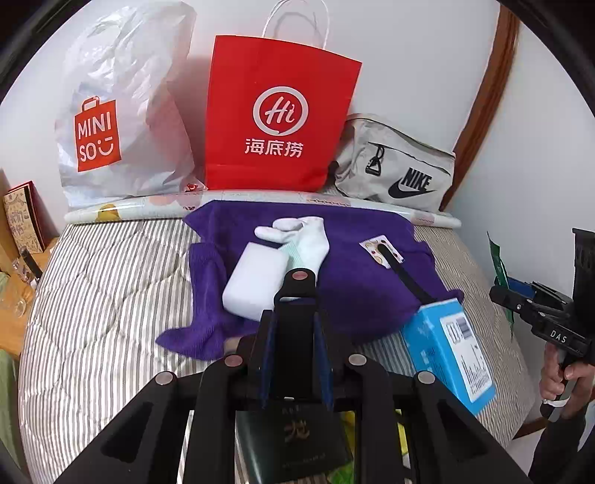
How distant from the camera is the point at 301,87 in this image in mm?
274

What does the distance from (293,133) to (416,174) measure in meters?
0.280

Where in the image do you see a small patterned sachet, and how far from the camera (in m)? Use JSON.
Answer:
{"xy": [372, 245], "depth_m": 0.371}

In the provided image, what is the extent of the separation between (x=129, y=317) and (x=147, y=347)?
4.7 cm

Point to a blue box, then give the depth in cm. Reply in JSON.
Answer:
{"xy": [450, 350], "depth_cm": 20.1}

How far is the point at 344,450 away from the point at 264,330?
0.405 ft

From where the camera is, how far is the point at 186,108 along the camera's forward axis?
287 mm

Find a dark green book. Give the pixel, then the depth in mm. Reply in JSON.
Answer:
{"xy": [298, 439], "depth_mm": 123}

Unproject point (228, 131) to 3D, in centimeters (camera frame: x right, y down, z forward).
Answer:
(-10.3, -20.0, 30.8)

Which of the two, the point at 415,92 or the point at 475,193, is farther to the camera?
the point at 475,193

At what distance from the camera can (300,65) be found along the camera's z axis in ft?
0.803

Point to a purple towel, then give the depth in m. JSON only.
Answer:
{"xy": [353, 287], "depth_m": 0.305}

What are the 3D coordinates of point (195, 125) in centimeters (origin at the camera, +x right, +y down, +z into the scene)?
(-16.8, -22.7, 31.5)

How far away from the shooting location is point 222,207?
0.987 ft

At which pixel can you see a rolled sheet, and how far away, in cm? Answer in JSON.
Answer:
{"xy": [261, 196], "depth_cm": 34.0}

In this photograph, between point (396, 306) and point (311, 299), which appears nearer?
point (311, 299)

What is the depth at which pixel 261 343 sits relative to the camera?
0.089 metres

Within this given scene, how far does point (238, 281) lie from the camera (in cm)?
21.7

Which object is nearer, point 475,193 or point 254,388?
point 254,388

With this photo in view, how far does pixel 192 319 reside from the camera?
0.223 m

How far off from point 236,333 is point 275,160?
0.290 meters

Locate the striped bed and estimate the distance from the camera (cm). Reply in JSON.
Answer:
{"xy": [104, 298], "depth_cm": 21.0}

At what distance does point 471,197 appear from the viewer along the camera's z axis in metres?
0.559
